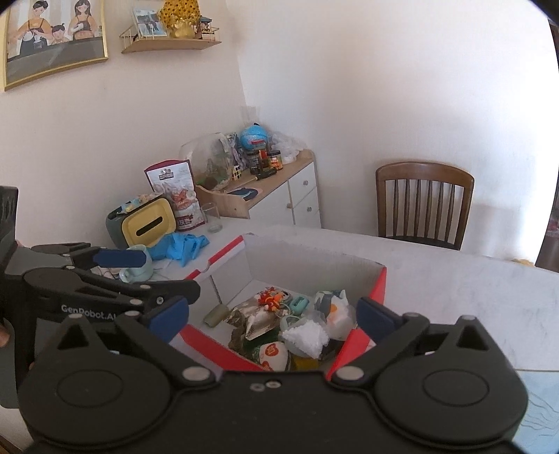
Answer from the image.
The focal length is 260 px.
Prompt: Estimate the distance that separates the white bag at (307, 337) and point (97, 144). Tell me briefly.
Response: About 80.1 cm.

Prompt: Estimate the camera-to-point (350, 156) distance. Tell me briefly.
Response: I'd say 111.7 cm.

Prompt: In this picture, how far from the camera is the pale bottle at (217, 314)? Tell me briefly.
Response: The depth is 43.5 cm.

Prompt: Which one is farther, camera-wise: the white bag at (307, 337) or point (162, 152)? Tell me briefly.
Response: Point (162, 152), it's more distant.

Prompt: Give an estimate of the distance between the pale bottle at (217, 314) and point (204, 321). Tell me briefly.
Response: Somewhere around 2.6 cm.

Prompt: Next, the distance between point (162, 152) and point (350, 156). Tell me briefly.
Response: Straight line: 80.1 cm.

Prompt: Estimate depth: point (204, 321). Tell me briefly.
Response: That's 42.8 cm.

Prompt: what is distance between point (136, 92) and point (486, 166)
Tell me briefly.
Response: Close to 139.5 cm.

